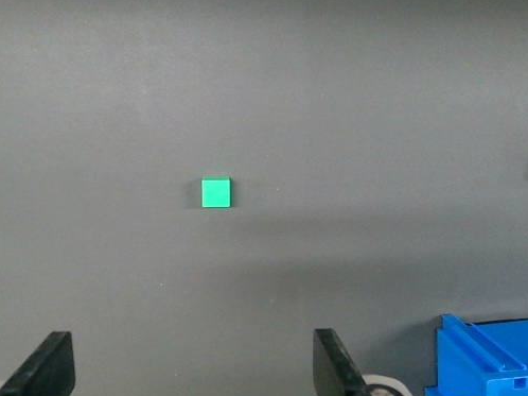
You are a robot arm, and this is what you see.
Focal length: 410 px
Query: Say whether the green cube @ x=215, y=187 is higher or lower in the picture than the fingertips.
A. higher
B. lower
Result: A.
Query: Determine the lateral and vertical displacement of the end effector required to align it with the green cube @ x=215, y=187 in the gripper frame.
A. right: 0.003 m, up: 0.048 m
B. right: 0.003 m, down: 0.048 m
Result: A.
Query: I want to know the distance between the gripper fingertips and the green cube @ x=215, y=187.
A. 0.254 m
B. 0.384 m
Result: B.
